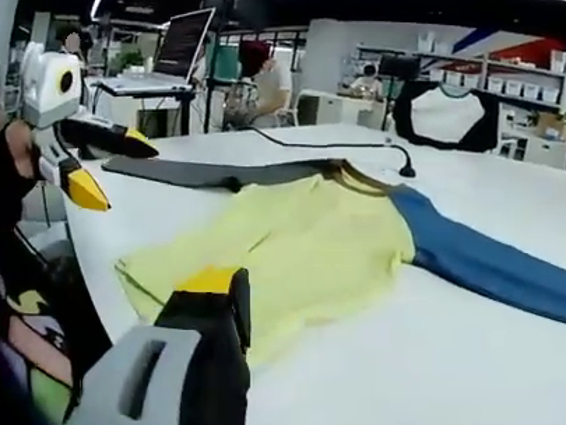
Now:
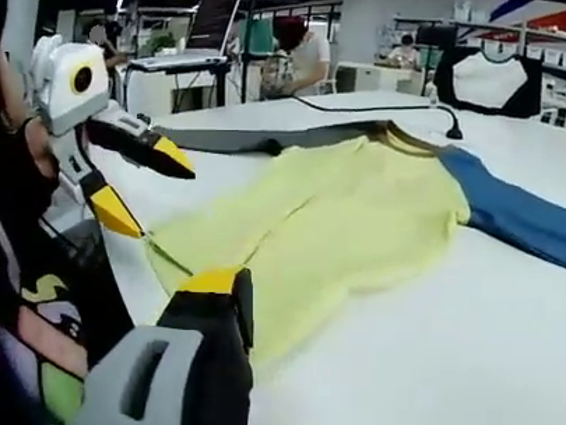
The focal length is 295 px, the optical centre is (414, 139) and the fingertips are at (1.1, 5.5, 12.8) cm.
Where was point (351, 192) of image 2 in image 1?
[308, 228]
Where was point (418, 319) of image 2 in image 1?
[364, 348]
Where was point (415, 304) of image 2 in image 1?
[362, 334]
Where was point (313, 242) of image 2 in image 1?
[271, 276]
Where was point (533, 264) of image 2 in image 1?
[475, 301]
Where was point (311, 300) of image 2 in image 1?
[269, 329]
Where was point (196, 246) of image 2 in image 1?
[165, 276]
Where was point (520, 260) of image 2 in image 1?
[462, 297]
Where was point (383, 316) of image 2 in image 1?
[334, 345]
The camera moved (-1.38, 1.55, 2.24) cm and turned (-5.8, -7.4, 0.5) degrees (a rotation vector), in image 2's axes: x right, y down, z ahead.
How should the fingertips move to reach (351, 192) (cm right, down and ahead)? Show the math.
In image 1: (308, 228)
Lens distortion: small
With the camera's turn undone = (308, 228) rotated by (5.8, 7.4, -0.5) degrees = (352, 194)
Shift in y = 194 - 192 = 2 px, too small to triangulate
Estimated depth ≈ 31.2 cm
Right of the camera ≈ -6.8 cm
Down from the camera ≈ 5.7 cm
Offset = (right, down, depth) - fingertips = (-6.8, 5.7, 31.2) - (1.1, 5.5, 12.8) = (-7.9, 0.2, 18.4) cm
Between the fingers? no
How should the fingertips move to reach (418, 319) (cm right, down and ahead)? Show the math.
In image 1: (364, 348)
Lens distortion: too large to triangulate
Estimated depth ≈ 15.9 cm
Right of the camera ≈ 0.3 cm
Down from the camera ≈ 11.2 cm
Offset = (right, down, depth) - fingertips = (0.3, 11.2, 15.9) - (1.1, 5.5, 12.8) = (-0.8, 5.7, 3.1) cm
Between the fingers? no
